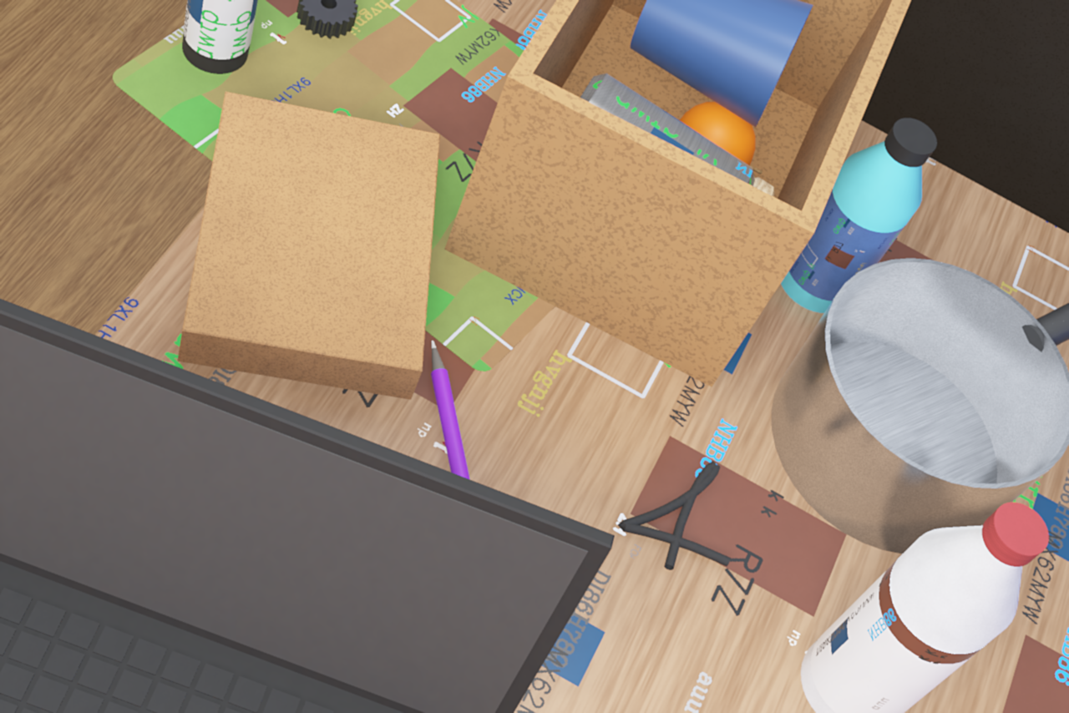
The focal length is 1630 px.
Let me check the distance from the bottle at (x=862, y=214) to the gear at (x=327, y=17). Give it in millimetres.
400
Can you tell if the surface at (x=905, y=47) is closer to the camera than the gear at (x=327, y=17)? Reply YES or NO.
NO.
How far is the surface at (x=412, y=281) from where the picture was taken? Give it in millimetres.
1018
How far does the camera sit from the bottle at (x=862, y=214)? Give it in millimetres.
1057
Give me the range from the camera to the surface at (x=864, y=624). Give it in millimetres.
904
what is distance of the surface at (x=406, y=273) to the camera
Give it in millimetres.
1020
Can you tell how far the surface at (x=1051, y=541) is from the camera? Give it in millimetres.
1084
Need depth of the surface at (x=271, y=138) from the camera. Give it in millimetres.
1051
